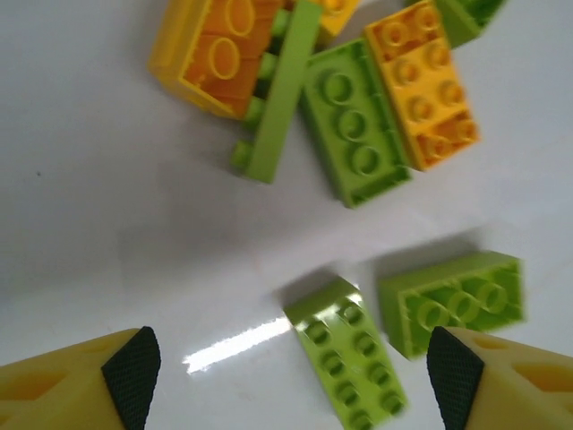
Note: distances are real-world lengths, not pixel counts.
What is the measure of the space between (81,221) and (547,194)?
0.750 feet

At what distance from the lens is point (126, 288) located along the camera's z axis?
143 millimetres

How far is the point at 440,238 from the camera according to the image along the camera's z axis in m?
0.176

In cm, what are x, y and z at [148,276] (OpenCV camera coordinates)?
(-5.7, 2.5, 14.5)

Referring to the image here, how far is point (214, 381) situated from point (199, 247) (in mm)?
61

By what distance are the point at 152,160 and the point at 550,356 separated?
137 millimetres

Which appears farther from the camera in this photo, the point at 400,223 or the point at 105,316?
the point at 400,223

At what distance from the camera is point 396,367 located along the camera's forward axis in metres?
0.178

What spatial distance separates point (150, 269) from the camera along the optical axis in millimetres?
144

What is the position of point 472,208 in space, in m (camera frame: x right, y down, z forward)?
(0.095, -0.003, 0.179)

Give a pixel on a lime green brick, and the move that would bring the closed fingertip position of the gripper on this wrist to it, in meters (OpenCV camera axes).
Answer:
(354, 354), offset (0.027, 0.024, 0.055)

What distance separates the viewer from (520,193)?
185 millimetres

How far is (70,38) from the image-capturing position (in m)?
0.129

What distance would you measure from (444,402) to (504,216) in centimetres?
13.2

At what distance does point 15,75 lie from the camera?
0.414ft

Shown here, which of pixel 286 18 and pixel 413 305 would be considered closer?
pixel 286 18

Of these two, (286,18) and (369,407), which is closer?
(286,18)

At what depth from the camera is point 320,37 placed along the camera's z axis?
0.139 meters
